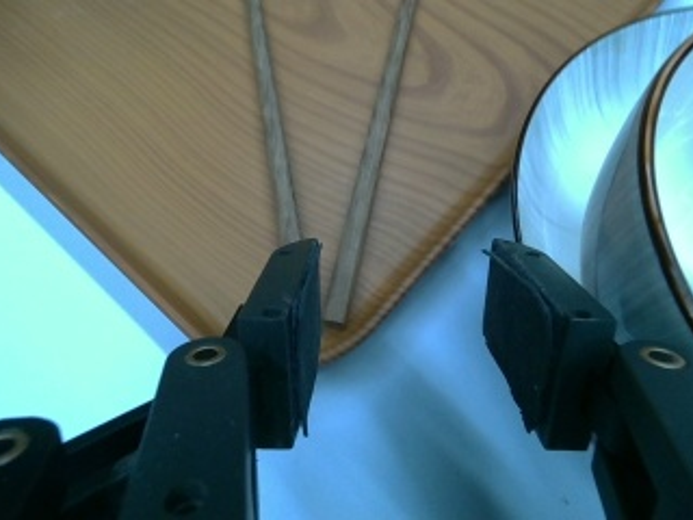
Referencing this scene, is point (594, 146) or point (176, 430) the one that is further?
point (594, 146)

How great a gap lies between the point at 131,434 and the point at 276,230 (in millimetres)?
93

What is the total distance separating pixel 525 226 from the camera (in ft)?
0.41

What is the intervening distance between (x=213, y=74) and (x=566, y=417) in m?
0.17

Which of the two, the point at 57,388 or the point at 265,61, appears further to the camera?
the point at 265,61

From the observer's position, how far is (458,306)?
0.14m

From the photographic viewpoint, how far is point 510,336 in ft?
0.29

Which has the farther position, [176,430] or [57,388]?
[57,388]

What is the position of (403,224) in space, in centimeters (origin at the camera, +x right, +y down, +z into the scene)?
(1.9, -1.2, 15.3)

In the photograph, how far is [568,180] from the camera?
0.483ft

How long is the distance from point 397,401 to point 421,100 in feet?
0.36

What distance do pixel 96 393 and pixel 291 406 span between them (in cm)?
8.6

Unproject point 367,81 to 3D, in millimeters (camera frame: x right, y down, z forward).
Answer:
(8, -68, 179)

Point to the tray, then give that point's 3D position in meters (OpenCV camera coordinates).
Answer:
(122,163), at (-0.078, -0.033, 0.165)

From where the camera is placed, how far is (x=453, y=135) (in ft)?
0.55

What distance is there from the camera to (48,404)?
0.13 m

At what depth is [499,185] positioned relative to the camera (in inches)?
6.13

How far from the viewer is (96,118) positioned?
17.3 cm
